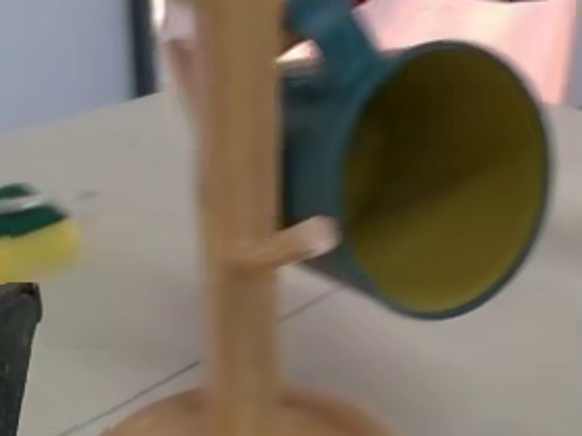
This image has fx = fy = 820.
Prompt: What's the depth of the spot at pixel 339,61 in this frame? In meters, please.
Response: 0.226 m.

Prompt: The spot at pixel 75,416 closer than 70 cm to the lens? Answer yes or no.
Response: Yes.

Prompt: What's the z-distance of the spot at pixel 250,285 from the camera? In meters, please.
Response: 0.248 m.

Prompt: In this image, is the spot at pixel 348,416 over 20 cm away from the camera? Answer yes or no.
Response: Yes.

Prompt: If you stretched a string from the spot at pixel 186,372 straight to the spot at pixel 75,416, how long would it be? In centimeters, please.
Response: 5.5 cm.

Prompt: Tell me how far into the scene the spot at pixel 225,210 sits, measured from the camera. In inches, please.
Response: 9.2 in.

